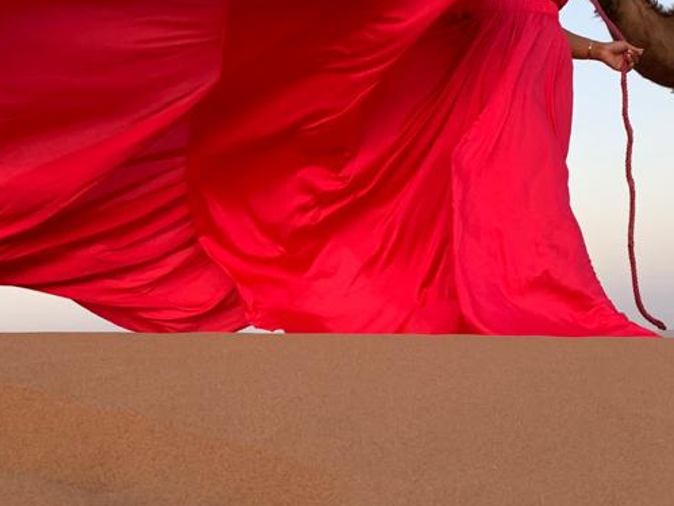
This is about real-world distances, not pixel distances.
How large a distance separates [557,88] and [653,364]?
2.41 metres

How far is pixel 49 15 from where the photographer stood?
4380 millimetres

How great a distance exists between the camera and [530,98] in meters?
4.96

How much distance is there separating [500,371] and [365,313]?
79.3 inches

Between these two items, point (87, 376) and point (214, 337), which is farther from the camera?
point (214, 337)

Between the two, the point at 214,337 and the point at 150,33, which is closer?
the point at 214,337

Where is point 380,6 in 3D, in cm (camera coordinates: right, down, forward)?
(19, -109, 487)

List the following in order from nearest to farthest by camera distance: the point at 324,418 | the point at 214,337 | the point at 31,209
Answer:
the point at 324,418
the point at 214,337
the point at 31,209

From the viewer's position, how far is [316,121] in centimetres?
496

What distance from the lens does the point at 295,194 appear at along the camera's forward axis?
5051mm

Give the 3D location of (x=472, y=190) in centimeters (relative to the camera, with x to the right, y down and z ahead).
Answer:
(59, -27, 483)

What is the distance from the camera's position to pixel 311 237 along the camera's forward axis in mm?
5047

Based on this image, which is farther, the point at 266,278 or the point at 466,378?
the point at 266,278

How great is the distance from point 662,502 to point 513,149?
2892 mm

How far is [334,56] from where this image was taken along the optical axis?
16.1ft

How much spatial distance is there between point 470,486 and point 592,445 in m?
0.40

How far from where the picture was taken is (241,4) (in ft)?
15.1

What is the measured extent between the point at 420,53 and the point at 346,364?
8.92 ft

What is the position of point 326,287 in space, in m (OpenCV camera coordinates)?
(-0.05, 0.15, 4.93)

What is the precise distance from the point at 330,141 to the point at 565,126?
1.13 m

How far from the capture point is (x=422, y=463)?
2.21m

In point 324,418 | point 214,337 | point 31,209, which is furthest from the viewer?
point 31,209

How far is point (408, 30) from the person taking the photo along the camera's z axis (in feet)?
15.9
